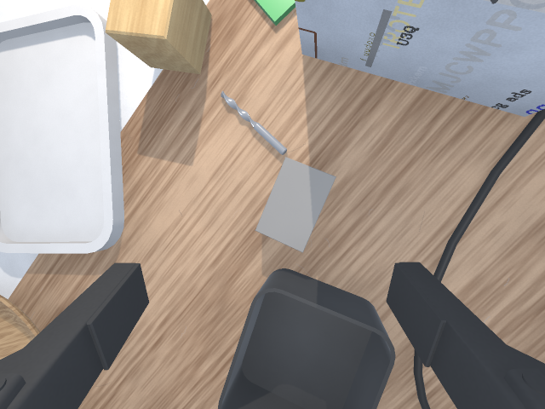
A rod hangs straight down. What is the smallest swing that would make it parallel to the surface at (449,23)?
0°.
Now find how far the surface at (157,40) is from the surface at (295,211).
5 in.
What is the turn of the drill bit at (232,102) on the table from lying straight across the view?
44°.
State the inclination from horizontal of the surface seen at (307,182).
0°.
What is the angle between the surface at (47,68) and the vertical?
90°.
